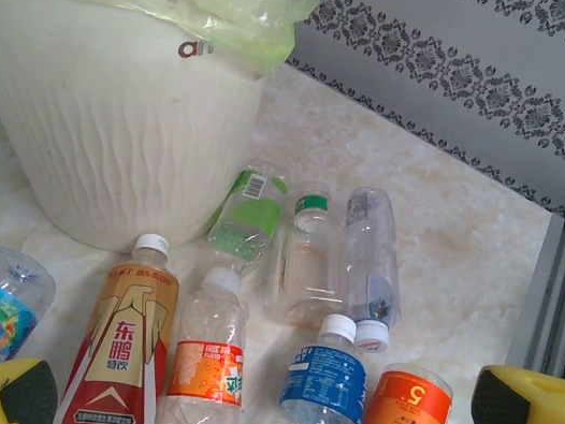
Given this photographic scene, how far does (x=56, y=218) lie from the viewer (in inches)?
15.40

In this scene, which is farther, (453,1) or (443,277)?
(453,1)

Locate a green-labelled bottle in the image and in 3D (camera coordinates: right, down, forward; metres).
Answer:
[251, 215], at (-0.030, 0.003, 0.406)

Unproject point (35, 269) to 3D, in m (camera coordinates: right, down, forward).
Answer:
(-0.198, 0.046, 0.325)

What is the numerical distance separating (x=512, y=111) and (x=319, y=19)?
0.334m

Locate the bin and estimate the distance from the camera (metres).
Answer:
(117, 107), 0.281 metres

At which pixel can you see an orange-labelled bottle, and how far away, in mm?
(206, 370), 304 mm

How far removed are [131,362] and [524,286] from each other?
44.3 centimetres

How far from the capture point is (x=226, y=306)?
1.113ft

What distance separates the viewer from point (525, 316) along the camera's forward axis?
18.69 inches

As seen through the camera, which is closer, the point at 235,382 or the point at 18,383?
the point at 18,383

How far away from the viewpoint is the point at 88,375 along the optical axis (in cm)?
27.4

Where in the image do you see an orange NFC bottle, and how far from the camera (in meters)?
(402, 419), 0.310 meters

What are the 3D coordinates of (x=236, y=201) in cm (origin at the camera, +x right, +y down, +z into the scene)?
(-4.5, -1.0, 41.6)

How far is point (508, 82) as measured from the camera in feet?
2.003

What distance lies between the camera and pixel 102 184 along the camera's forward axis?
34.0 centimetres

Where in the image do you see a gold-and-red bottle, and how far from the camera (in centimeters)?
(122, 360), 28.5 centimeters

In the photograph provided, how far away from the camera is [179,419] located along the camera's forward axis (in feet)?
0.949

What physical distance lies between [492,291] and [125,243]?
1.321ft

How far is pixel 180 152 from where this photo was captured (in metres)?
0.322

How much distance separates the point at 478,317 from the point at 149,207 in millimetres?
358

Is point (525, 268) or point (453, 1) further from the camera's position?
point (453, 1)

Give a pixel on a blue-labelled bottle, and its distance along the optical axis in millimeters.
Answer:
(321, 392), 307 millimeters
